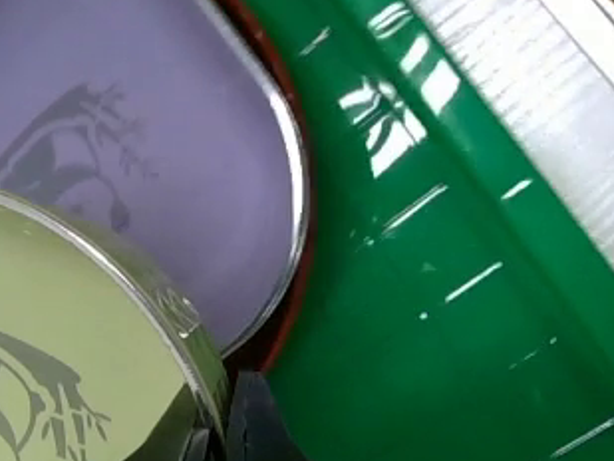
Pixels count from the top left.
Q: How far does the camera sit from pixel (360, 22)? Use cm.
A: About 17.8 centimetres.
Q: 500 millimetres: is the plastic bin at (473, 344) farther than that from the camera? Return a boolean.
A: False
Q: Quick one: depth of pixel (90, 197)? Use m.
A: About 0.240 metres.
